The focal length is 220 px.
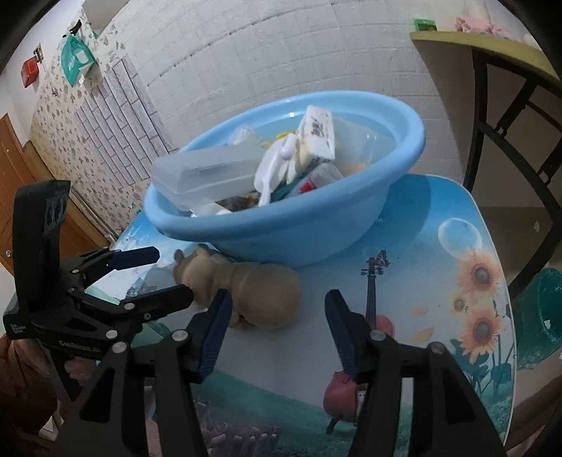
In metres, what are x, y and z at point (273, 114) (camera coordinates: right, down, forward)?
(-0.007, -0.169, 0.264)

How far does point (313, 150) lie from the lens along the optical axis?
13.3 cm

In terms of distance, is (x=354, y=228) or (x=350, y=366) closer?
(x=350, y=366)

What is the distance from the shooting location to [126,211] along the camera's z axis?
4.013 feet

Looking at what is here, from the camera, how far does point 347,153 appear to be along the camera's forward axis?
140mm

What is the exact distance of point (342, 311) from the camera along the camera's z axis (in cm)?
9.3

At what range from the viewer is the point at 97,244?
157.3cm

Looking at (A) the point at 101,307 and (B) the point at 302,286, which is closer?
(A) the point at 101,307

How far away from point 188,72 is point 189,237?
2.381 ft

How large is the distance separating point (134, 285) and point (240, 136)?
9.51 inches

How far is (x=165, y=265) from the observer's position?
245 mm

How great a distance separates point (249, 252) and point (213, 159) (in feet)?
0.264

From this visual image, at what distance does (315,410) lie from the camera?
101 mm

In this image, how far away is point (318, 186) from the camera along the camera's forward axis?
0.114 metres

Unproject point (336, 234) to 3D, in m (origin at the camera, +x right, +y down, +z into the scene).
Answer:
(0.038, -0.002, 0.139)

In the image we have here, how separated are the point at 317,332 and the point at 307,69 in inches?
25.04

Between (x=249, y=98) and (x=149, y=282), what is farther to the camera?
(x=249, y=98)
